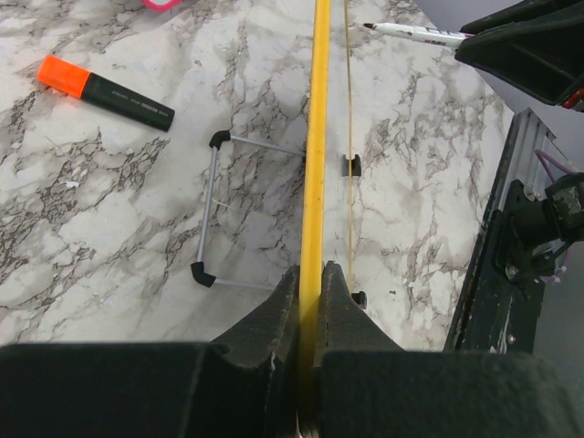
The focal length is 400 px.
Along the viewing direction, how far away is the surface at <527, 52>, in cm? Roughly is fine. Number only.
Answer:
25
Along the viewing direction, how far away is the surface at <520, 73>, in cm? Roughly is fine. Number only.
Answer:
26
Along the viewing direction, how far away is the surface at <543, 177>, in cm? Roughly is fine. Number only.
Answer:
69
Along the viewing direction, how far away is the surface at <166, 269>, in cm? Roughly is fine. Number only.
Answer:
34
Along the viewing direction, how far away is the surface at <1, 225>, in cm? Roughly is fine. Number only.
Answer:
30
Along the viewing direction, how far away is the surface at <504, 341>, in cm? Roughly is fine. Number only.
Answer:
49
